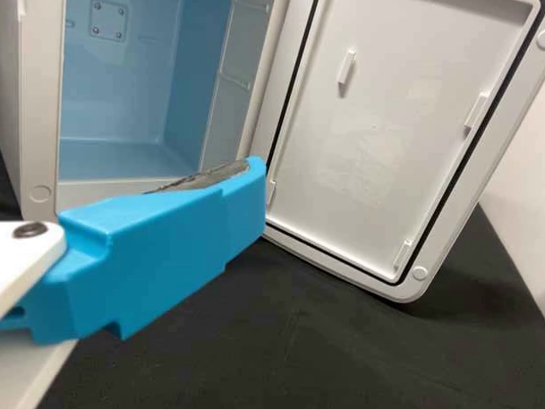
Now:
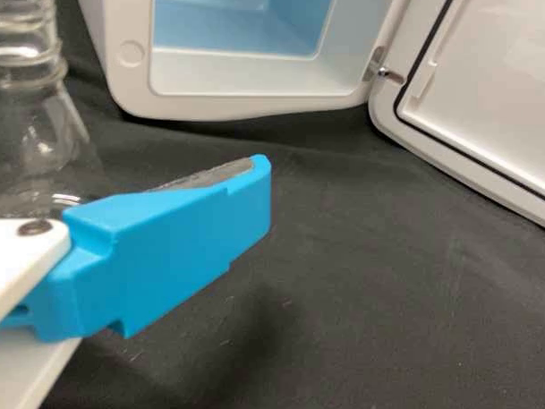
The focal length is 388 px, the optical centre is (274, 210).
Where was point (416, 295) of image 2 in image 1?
[261, 348]
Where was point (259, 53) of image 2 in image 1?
[151, 178]
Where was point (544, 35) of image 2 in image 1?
[333, 163]
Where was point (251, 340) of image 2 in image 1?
[127, 394]
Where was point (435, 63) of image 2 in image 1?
[274, 182]
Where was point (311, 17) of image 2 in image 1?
[193, 150]
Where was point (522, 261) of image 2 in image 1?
[344, 316]
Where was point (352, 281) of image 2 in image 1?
[212, 344]
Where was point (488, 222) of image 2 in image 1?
[324, 290]
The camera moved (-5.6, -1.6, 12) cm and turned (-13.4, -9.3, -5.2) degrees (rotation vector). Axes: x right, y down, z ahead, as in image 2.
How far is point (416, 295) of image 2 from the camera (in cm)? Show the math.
Match in image 1: (261, 348)
Lens distortion: small
With the camera's turn undone = (261, 348) rotated by (13.4, 9.3, 5.2) degrees = (316, 254)
Shift in x = 316 - 416 = -100 px
Pixels from centre = 316 - 274 = 42 px
Depth = (focal length · move right - pixels from centre · move ahead) / shift = (388 · (-5.6) - 42 · 12) / (-100) = (-2172.8 - 504) / (-100) = -2676.8 / (-100) = 26.8 cm
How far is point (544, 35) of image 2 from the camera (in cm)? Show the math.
Match in image 1: (333, 163)
Lens distortion: small
With the camera's turn undone = (333, 163) rotated by (13.4, 9.3, 5.2) degrees = (414, 72)
Shift in x = 414 - 544 = -130 px
Pixels from centre = 414 - 274 = 140 px
Depth = (focal length · move right - pixels from centre · move ahead) / shift = (388 · (-5.6) - 140 · 12) / (-130) = (-2172.8 - 1680) / (-130) = -3852.8 / (-130) = 29.6 cm
